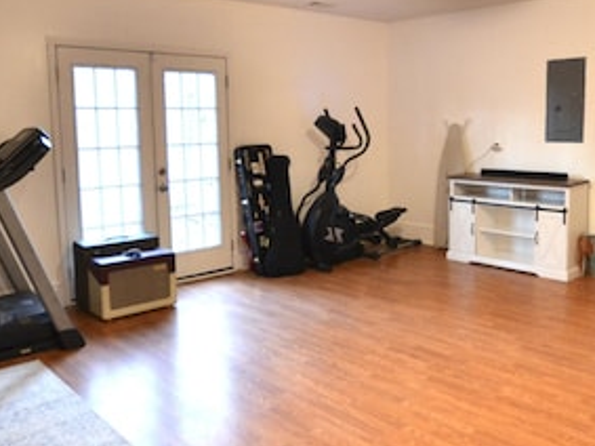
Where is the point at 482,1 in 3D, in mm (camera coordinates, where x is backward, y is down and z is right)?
(-5579, -2152, 1800)

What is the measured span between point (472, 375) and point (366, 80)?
13.9 ft

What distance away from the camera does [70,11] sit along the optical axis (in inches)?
187

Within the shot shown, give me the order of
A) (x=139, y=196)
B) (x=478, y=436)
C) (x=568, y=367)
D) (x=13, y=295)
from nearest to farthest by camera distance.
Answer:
(x=478, y=436), (x=568, y=367), (x=13, y=295), (x=139, y=196)

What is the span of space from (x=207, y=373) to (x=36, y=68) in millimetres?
2701

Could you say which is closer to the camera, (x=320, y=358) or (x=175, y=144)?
(x=320, y=358)

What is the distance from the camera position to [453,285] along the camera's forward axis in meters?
5.27

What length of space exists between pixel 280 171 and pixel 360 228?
1100 mm

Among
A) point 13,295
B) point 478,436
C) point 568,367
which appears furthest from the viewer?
point 13,295

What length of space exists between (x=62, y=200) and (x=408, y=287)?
2.93m

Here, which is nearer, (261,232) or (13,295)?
(13,295)

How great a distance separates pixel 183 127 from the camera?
5.46m

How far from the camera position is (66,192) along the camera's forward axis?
4902 mm

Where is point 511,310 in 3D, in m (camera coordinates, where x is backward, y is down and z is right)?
(-4.54, 0.66, 1.65)

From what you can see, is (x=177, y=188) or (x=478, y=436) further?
(x=177, y=188)

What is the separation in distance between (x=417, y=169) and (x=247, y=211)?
7.37 feet

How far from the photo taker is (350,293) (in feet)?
16.8

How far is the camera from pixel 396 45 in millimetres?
6859

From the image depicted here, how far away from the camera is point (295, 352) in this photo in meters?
3.90

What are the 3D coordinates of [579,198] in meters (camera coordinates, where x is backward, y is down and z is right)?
(-5.30, -0.23, 2.58)

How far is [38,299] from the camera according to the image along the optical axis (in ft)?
14.2

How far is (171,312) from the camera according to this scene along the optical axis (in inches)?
190

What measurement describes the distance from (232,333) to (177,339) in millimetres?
366
